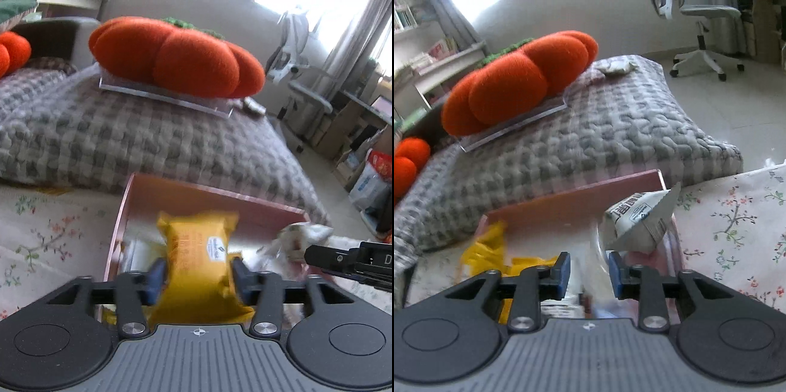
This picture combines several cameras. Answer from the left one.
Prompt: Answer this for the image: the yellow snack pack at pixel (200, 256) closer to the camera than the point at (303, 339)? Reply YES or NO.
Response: NO

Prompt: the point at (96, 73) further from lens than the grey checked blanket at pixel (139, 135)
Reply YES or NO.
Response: YES

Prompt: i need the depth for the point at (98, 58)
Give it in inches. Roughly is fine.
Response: approx. 12 in

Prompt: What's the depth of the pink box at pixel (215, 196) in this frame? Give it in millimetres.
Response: approx. 279 mm

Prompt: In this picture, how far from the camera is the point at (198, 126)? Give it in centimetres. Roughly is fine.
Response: approx. 33 cm

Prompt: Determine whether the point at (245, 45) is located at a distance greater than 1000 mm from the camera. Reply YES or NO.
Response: YES

